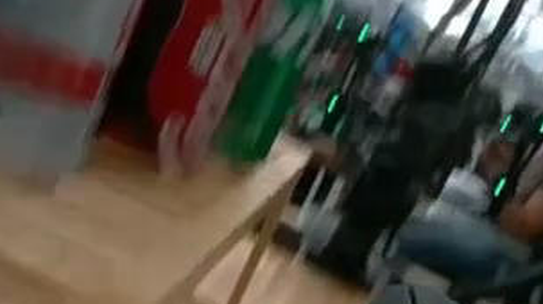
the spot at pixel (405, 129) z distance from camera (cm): 61.0
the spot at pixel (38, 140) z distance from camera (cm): 20.7
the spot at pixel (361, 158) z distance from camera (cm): 70.9
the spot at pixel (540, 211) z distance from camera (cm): 186.2
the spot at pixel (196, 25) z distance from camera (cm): 24.5
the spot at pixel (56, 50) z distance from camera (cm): 19.9
